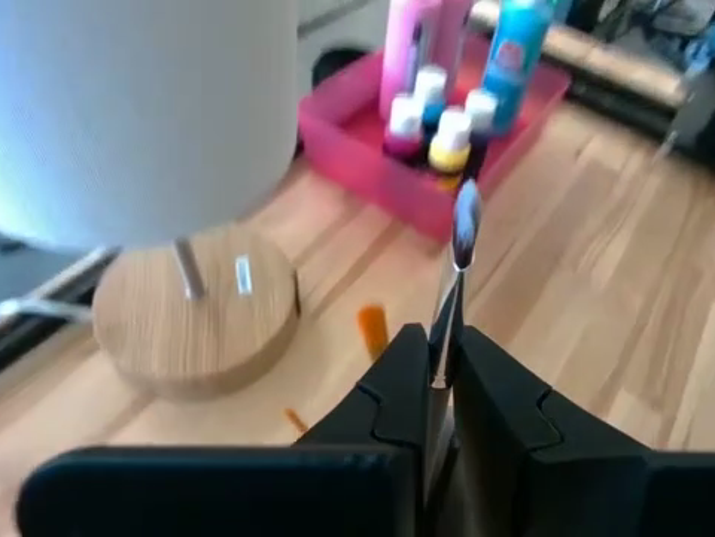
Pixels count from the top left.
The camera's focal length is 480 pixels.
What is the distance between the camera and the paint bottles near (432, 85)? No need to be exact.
I'd say 42 cm.
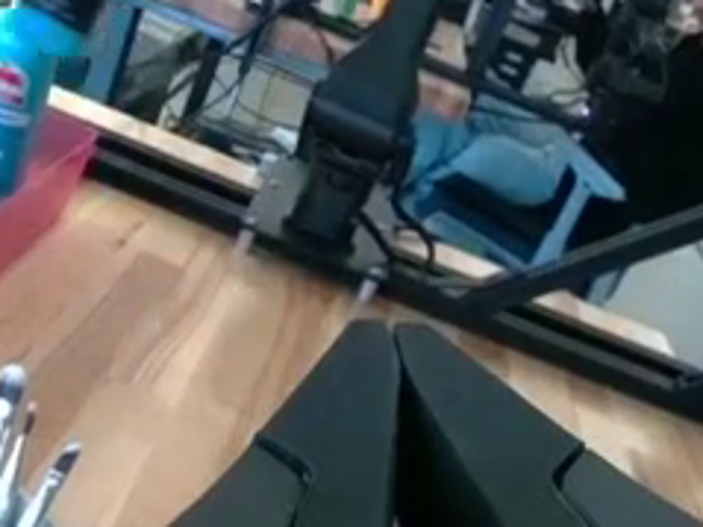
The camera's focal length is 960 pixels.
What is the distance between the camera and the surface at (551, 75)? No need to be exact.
I'd say 237 cm.
